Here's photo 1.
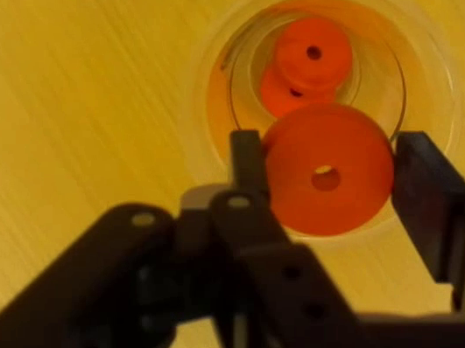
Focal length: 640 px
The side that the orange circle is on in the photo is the right.
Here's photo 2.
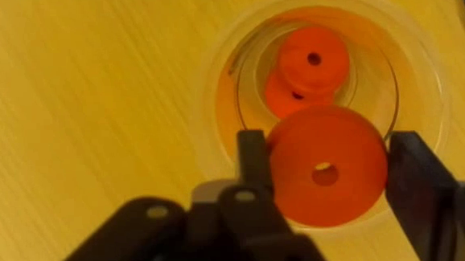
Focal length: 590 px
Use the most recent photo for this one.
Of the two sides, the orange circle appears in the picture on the right.
